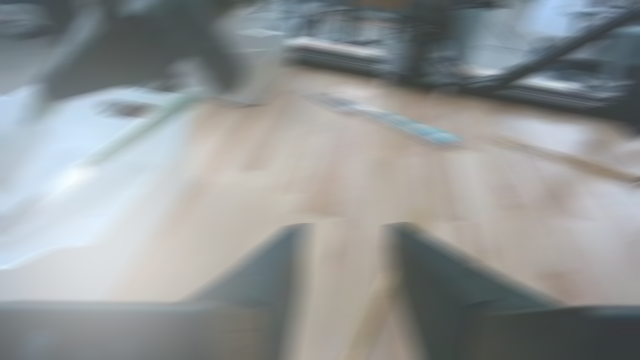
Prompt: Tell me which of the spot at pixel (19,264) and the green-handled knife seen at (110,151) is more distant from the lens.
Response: green-handled knife seen at (110,151)

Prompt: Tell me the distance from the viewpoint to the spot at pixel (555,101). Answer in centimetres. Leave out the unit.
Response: 57.1

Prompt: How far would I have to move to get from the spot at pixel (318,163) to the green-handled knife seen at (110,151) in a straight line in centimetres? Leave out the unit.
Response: 20.3

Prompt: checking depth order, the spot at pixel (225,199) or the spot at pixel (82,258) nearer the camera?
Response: spot at pixel (82,258)

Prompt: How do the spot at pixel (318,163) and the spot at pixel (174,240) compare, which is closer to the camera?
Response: spot at pixel (174,240)

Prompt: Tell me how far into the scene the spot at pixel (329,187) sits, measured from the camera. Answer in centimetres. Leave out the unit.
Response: 34.3

